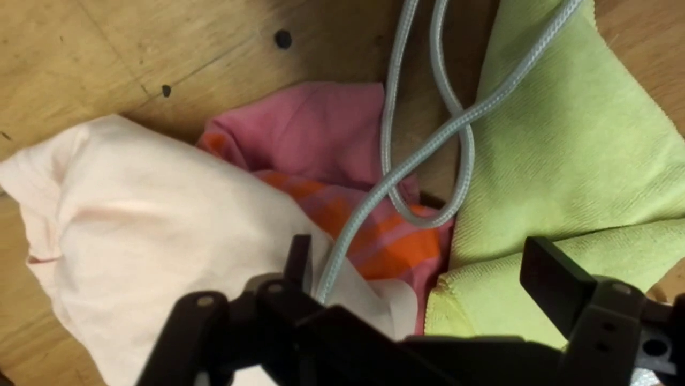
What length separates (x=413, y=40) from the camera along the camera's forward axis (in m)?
0.201

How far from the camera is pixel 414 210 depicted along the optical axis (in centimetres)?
22.1

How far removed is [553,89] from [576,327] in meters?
0.132

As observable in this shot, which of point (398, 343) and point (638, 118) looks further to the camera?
point (638, 118)

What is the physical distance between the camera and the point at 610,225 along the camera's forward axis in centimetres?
21.2

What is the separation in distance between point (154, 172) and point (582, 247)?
0.735 ft

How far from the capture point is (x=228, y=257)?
186mm

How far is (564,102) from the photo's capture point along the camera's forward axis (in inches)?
7.47

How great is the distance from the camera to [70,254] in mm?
190

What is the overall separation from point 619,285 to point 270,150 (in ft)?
0.535

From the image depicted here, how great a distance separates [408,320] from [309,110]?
12.2cm

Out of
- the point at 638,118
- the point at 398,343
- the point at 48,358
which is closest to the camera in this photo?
the point at 398,343

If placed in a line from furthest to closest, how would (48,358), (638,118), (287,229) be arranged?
(48,358) > (638,118) > (287,229)

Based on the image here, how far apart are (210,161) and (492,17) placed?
15.4 cm

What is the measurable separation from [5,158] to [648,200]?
364mm

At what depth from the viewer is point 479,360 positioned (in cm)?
8.9

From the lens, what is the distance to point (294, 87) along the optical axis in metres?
0.204

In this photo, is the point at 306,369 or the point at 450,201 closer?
the point at 306,369

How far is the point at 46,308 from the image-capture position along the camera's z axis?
284mm

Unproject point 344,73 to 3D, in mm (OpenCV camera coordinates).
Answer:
(0, -65, 209)

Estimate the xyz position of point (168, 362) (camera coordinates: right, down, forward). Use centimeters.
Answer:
(-3.8, 3.6, 8.5)

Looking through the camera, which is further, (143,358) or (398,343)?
(143,358)

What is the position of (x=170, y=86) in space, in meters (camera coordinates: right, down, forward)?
(-0.095, -0.059, 0.213)
